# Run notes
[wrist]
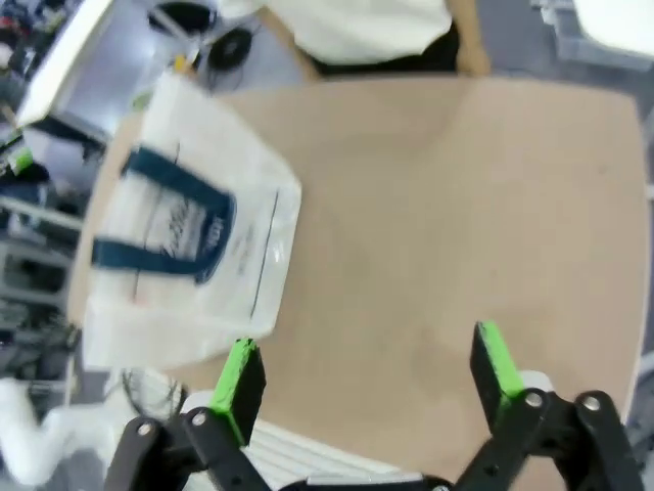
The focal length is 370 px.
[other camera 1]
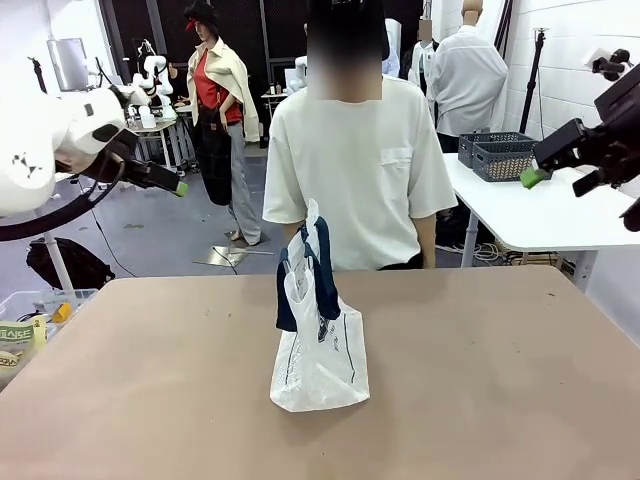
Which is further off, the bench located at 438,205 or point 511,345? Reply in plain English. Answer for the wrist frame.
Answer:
Looking at the bench located at 438,205 and point 511,345, the one further back is the bench located at 438,205.
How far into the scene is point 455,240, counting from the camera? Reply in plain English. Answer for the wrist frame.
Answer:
The depth at point 455,240 is 46.3 centimeters.
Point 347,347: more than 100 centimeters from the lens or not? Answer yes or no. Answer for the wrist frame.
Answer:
No.
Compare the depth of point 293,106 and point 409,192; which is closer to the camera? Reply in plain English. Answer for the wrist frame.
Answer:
Weighing point 293,106 against point 409,192 for camera distance, the nearer is point 409,192.
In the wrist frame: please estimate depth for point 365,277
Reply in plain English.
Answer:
Point 365,277 has a depth from the camera of 49.5 centimeters.
